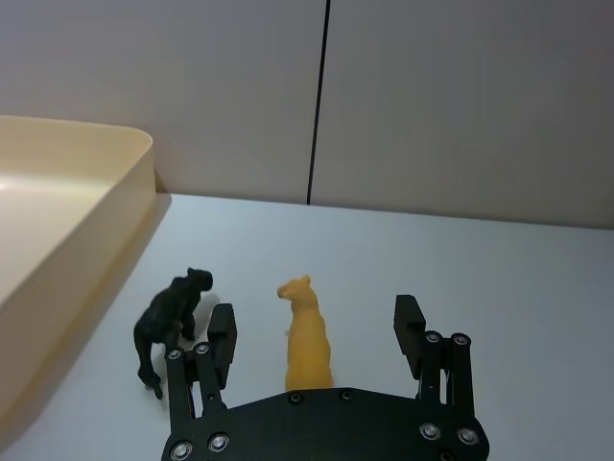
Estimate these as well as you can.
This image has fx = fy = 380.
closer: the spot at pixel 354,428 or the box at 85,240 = spot at pixel 354,428
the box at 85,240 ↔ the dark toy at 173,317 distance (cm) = 10.0
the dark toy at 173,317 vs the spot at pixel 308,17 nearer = dark toy at 173,317
